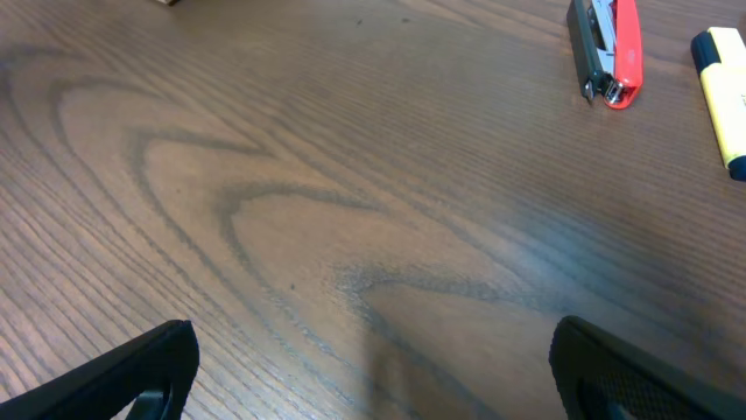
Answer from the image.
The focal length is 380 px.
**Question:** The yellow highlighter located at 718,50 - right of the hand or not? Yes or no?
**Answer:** Yes.

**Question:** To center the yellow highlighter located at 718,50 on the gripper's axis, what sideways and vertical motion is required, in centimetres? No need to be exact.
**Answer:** right by 22; up by 6

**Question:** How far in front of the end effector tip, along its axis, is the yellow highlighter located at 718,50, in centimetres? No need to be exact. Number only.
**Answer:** 19

